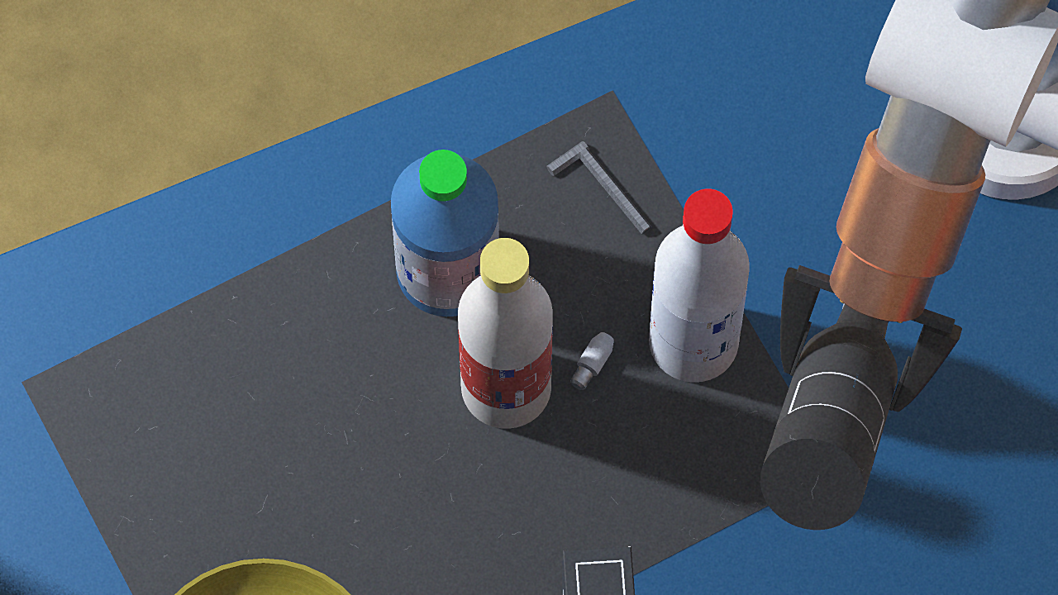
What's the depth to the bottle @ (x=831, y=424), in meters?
2.35 metres

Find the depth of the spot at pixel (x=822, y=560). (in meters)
2.69 metres

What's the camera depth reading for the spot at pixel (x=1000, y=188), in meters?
2.76 metres

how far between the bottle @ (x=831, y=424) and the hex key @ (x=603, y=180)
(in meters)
0.47 metres

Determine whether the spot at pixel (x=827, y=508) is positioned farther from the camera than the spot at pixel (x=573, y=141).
no

